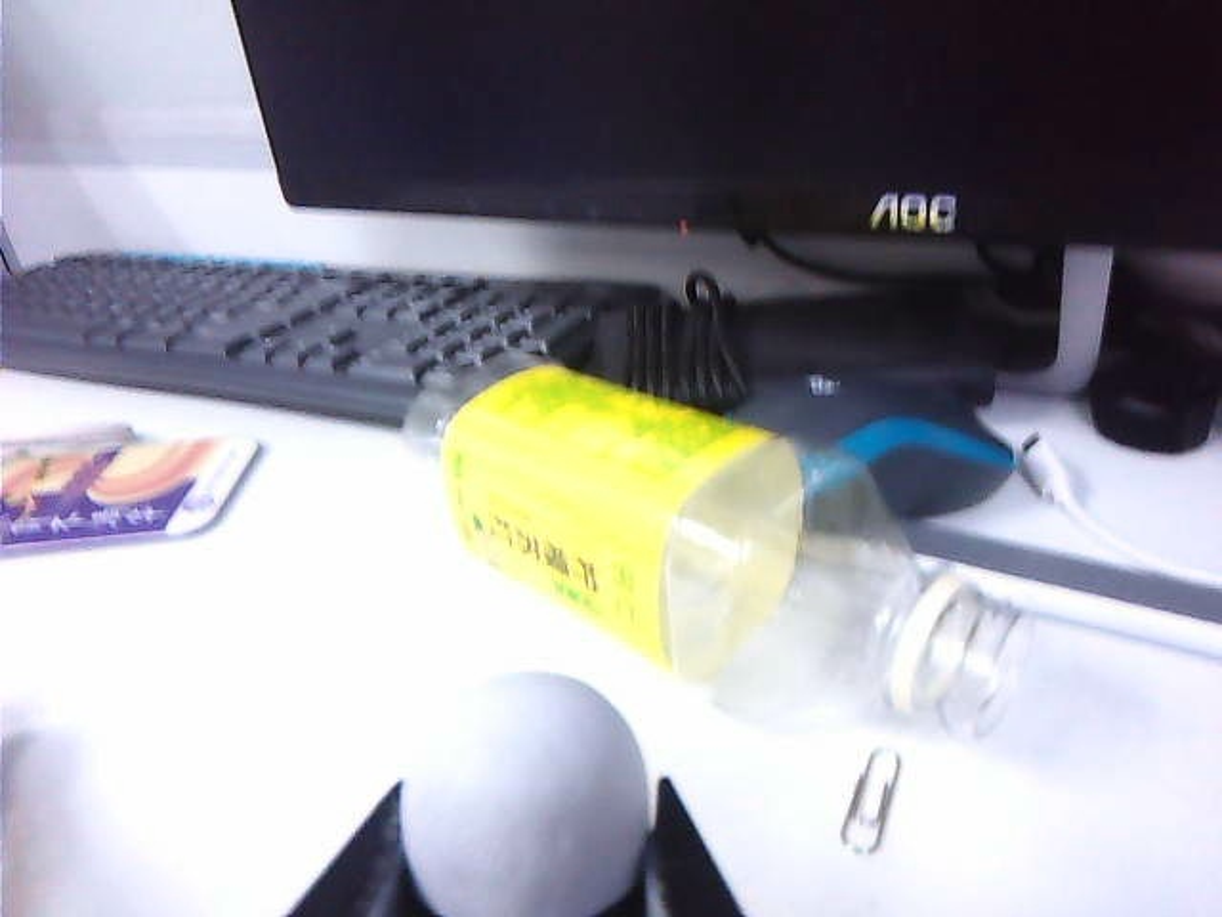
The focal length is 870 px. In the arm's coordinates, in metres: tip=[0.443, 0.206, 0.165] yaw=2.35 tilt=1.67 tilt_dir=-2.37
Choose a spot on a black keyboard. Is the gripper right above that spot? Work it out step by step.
Black keyboard: at (287, 335)
Spot straight below the gripper: (540, 793)
Error right in the image ≈ -0.155 m
Error up in the image ≈ 0.311 m
Image right, in the arm's axes = (cos(yaw), sin(yaw)) = (cos(2.35), sin(2.35)) = (-0.703, 0.711)
Image up, in the arm's axes = (-sin(yaw), cos(yaw)) = (-0.711, -0.703)
Move = error right × image right + error up × image up = -0.155 × (-0.703, 0.711) + 0.311 × (-0.711, -0.703) = (-0.112, -0.329) m
Target = tip + move = (0.443, 0.206) + (-0.112, -0.329) = (0.331, -0.123) m
Distance to move = √((-0.112)² + (-0.329)²) = 0.348 m
Lined up (within 0.02 m)? 0.348 ≥ 0.02, so no
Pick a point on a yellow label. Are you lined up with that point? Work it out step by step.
Yellow label: at (575, 469)
Spot straight below the gripper: (540, 793)
Error right in the image ≈ -0.007 m, ignoring height (the point only appears right of the landing spot because of the viewpoint)
Error up in the image ≈ 0.124 m
Image right, in the arm's axes = (cos(yaw), sin(yaw)) = (cos(2.35), sin(2.35)) = (-0.703, 0.711)
Image up, in the arm's axes = (-sin(yaw), cos(yaw)) = (-0.711, -0.703)
Move = error right × image right + error up × image up = -0.007 × (-0.703, 0.711) + 0.124 × (-0.711, -0.703) = (-0.083, -0.092) m
Target = tip + move = (0.443, 0.206) + (-0.083, -0.092) = (0.360, 0.114) m
Distance to move = √((-0.083)² + (-0.092)²) = 0.124 m
Lined up (within 0.02 m)? 0.124 ≥ 0.02, so no
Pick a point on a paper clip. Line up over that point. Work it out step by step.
Paper clip: at (863, 826)
Spot straight below the gripper: (540, 793)
Error right in the image ≈ 0.053 m
Error up in the image ≈ 0.062 m, ignoring height (the point only appears below the landing spot because of the viewpoint)
Image right, in the arm's axes = (cos(yaw), sin(yaw)) = (cos(2.35), sin(2.35)) = (-0.703, 0.711)
Image up, in the arm's axes = (-sin(yaw), cos(yaw)) = (-0.711, -0.703)
Move = error right × image right + error up × image up = 0.053 × (-0.703, 0.711) + 0.062 × (-0.711, -0.703) = (-0.081, -0.006) m
Target = tip + move = (0.443, 0.206) + (-0.081, -0.006) = (0.362, 0.200) m
Distance to move = √((-0.081)² + (-0.006)²) = 0.081 m
Lined up already (within 0.02 m)? 0.081 ≥ 0.02, so no
